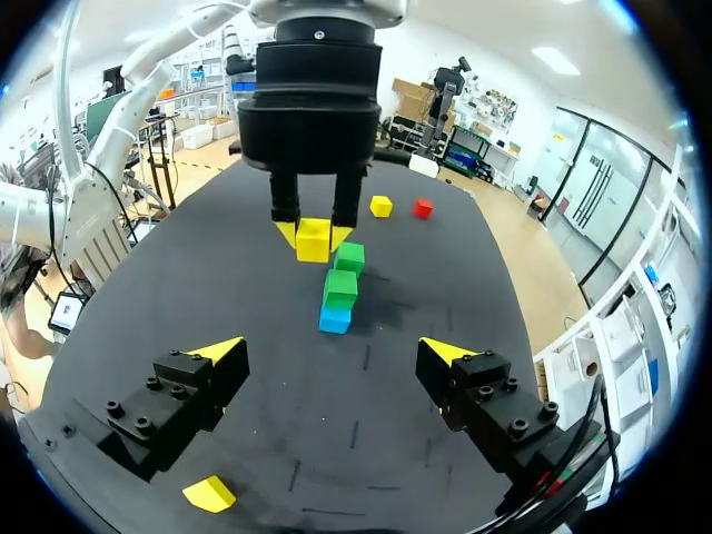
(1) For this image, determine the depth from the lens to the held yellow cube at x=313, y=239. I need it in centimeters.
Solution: 20.9
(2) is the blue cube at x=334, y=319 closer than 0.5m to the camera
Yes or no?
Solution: Yes.
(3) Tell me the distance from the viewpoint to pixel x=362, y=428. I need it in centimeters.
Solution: 18.6
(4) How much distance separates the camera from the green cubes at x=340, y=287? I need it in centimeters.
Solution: 23.4
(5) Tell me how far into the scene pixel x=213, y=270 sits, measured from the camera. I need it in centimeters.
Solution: 28.3
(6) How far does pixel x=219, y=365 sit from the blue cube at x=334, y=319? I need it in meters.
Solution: 0.173
